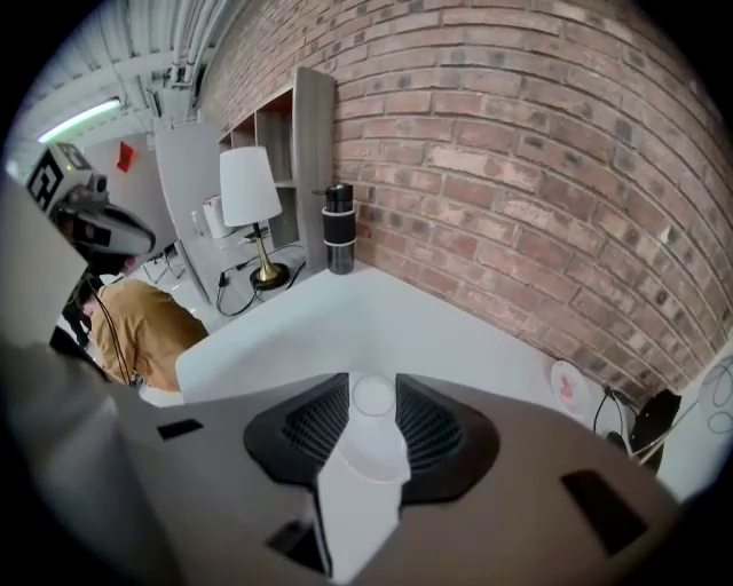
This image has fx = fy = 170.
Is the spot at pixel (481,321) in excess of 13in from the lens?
Yep.
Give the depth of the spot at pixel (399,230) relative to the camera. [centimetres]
45.7
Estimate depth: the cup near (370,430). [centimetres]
22.0
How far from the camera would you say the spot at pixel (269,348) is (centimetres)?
31.5
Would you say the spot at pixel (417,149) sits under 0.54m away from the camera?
Yep.
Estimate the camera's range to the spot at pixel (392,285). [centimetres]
50.8
